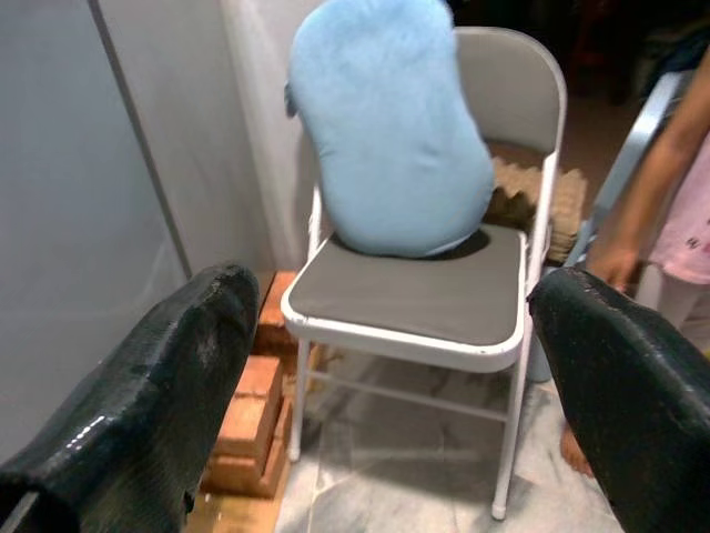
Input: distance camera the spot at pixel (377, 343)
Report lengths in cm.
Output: 67.1 centimeters
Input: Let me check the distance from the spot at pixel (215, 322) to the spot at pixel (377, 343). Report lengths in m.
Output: 0.607 meters
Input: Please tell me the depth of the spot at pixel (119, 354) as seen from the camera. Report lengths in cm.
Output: 6.6 centimeters
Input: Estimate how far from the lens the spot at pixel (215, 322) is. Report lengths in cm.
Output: 7.9 centimeters
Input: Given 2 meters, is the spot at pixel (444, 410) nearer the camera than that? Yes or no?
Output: yes
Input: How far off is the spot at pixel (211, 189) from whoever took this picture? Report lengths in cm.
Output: 79.5 centimeters
